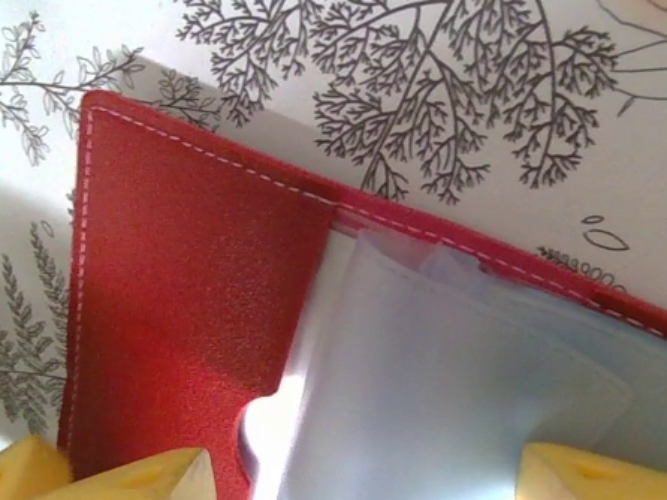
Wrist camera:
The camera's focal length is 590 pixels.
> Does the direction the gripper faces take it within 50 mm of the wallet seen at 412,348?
Yes.
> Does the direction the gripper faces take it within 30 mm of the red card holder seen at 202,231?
No.
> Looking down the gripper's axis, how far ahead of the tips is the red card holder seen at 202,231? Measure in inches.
Around 1.5 in.
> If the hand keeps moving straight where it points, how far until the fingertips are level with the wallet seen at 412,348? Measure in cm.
Around 1.0 cm.
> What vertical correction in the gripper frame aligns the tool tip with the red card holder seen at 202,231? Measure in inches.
1.0 in up.
